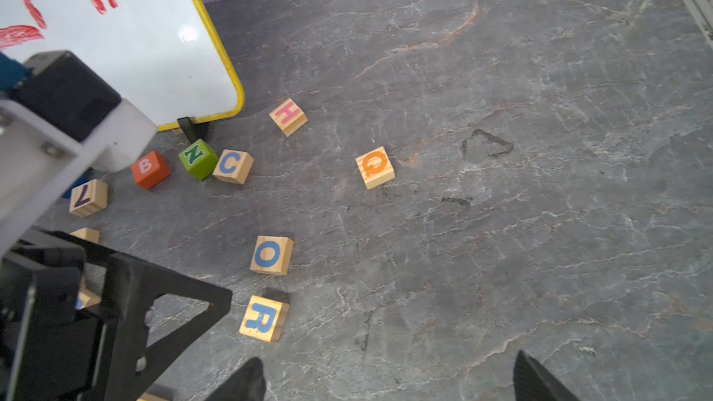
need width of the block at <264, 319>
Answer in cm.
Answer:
3.3 cm
